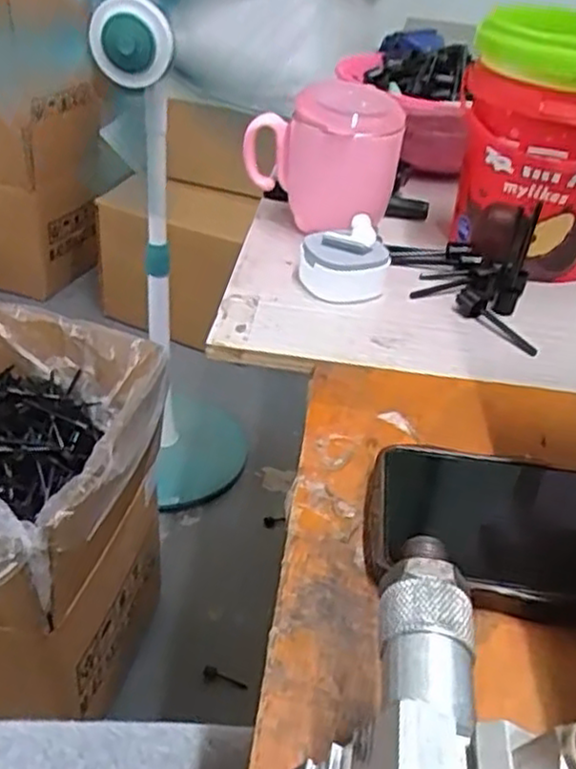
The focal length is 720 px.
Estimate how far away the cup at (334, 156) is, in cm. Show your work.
Edge pixels: (242, 156), (400, 156)
Real size ≈ 11.7 cm
Size in pixels = 400 - 242 = 158 px
Depth = focal length * real size / size in pixels = 720 * 11.7 / 158 = 53.3 cm
